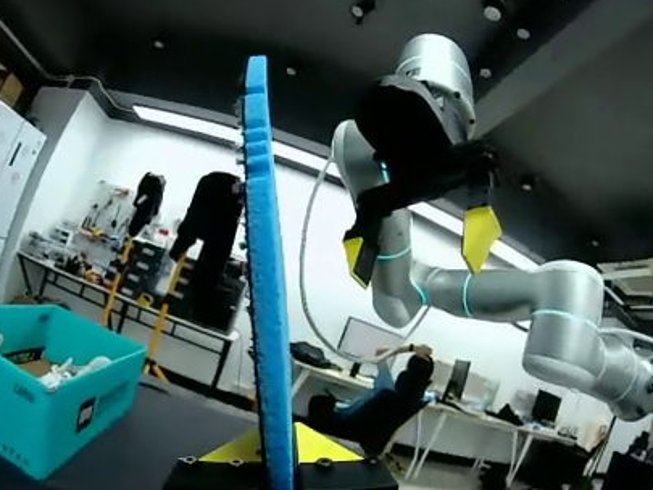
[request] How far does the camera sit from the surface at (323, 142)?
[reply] 3.314 metres.
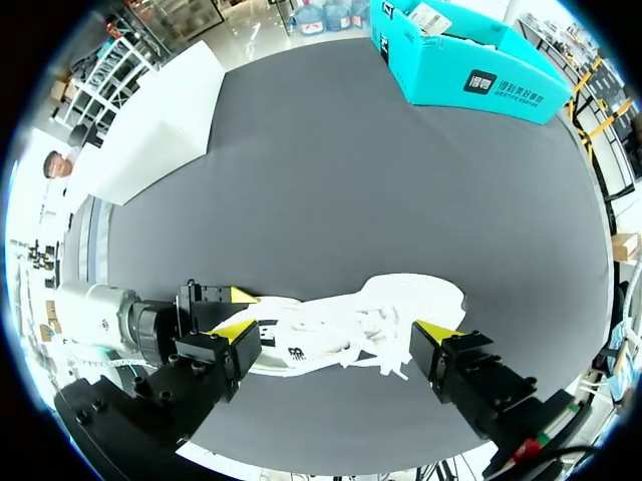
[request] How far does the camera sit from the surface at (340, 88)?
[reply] 0.311 metres.
